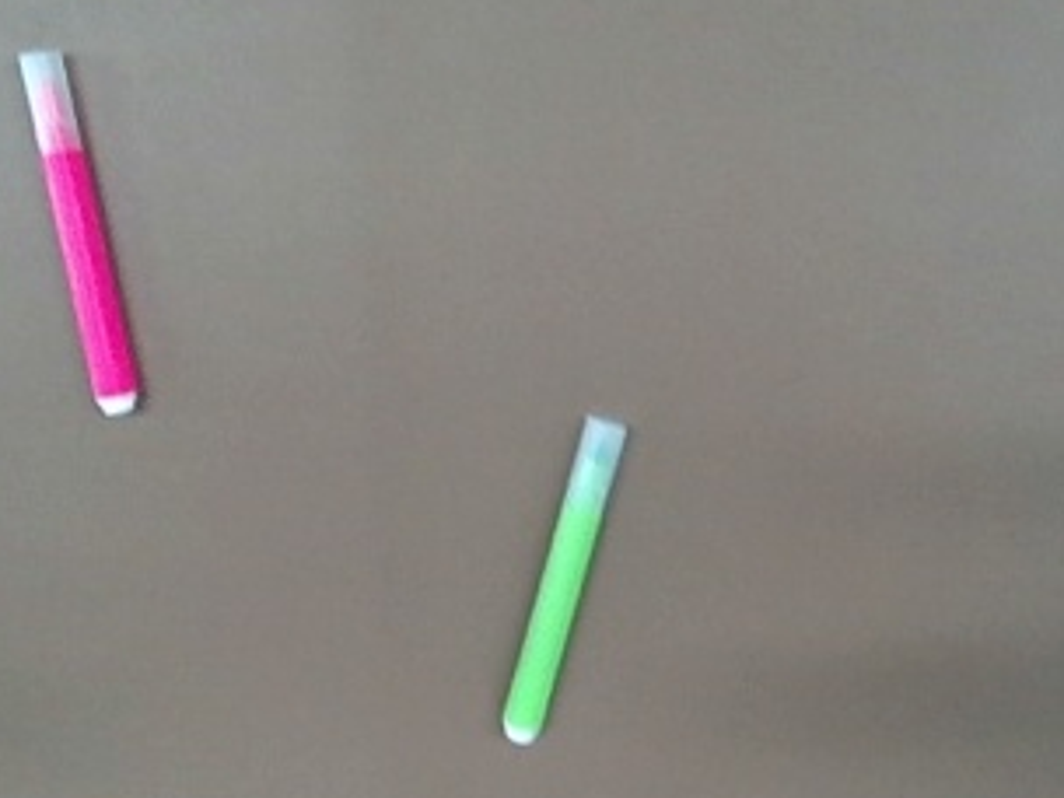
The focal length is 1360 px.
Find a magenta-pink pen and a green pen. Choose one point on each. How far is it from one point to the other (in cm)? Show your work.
Magenta-pink pen: at (117, 383), depth ~ 51.4 cm
Green pen: at (600, 435), depth ~ 51.6 cm
Offset in the image plane ~ 18.4 cm
Depth offset = 51.6 - 51.4 = 0.2 cm
Straight-line distance = sqrt(offset in the image plane**2 + depth offset**2) = sqrt(18.4**2 + 0.2**2) = 18.4 cm
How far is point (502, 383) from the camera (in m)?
0.517
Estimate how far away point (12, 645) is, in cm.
54.9
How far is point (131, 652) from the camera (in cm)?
54.8
